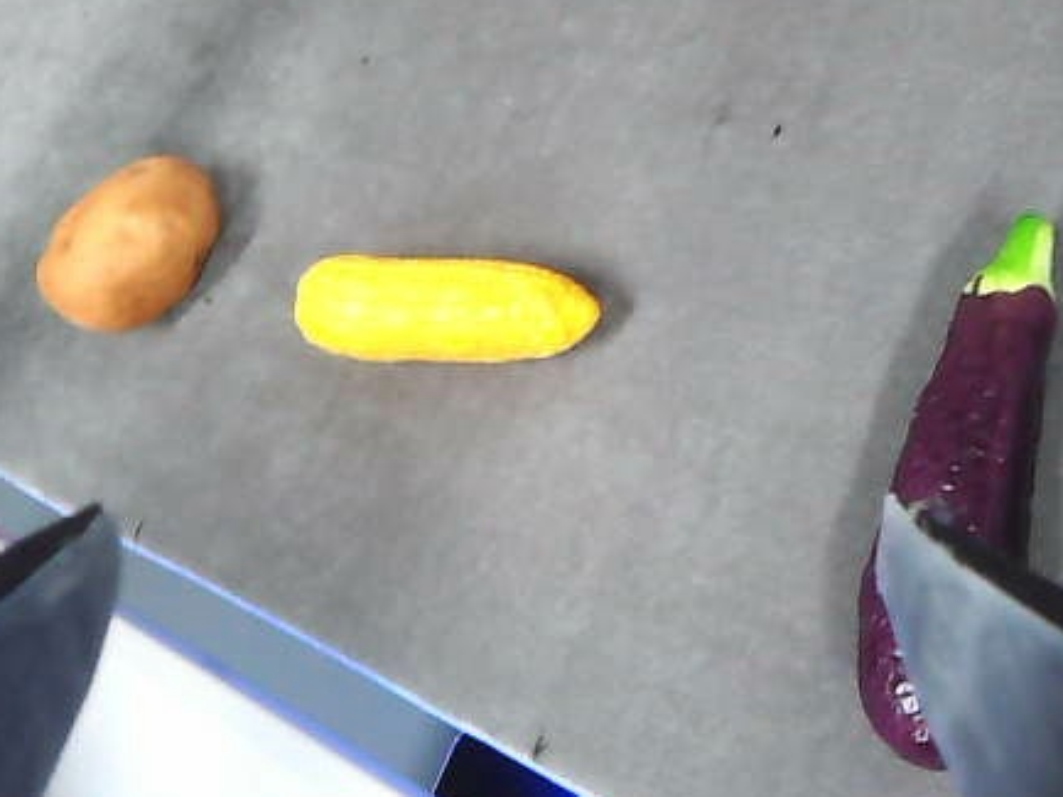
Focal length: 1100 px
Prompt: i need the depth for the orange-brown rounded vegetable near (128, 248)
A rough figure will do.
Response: about 50 centimetres

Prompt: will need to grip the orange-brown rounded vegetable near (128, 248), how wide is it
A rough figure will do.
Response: about 6 centimetres

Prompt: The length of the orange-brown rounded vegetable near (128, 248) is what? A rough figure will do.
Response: about 9 centimetres

